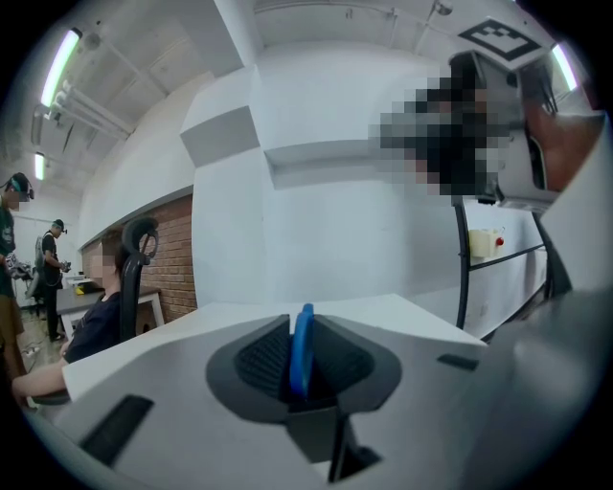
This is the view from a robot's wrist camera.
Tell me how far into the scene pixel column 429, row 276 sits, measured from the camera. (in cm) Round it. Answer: around 67 centimeters
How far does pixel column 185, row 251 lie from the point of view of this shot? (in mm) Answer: around 833 millimeters
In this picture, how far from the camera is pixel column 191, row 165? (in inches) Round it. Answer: around 28 inches
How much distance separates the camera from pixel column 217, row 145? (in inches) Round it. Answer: around 23 inches
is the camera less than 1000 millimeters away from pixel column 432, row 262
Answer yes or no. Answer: yes
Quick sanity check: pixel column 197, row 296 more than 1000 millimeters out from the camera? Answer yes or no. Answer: no
